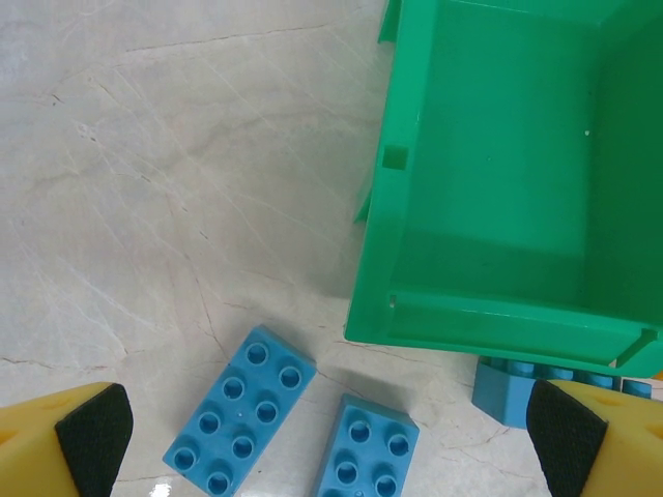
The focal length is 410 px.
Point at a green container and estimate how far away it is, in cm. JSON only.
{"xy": [514, 242], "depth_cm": 18.9}
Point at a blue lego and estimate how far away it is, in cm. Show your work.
Location: (218, 447)
Edge pixels: (209, 391), (272, 435)
Span in the image = sqrt((272 - 209)^2 + (435 - 391)^2) = 77 px
True span ≈ 3.0 cm
Distance from the camera = focal length * true span / span in the image = 410 * 3.0 / 77 = 16.0 cm
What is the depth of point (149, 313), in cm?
18.4
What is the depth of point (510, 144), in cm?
19.5
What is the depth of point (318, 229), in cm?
19.0
